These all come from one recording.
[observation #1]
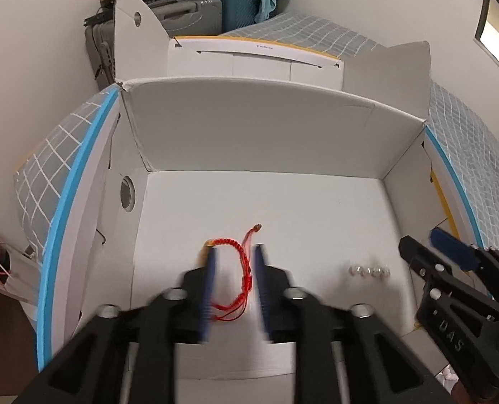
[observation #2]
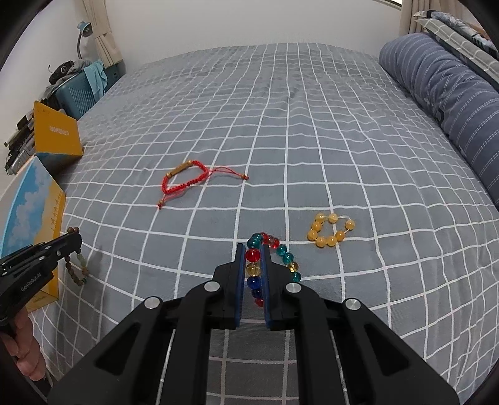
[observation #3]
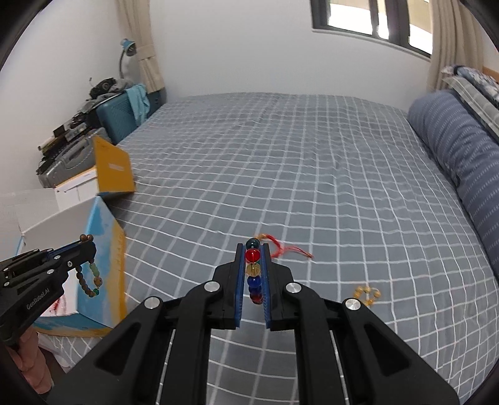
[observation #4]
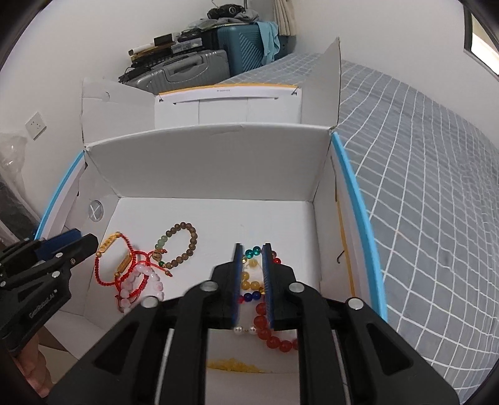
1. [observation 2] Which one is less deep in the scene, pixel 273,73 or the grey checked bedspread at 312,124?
the grey checked bedspread at 312,124
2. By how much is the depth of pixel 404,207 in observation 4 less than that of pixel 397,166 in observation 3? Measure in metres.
0.232 m
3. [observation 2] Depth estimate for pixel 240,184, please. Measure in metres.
~0.226 m
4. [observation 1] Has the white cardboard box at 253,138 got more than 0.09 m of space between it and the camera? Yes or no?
yes
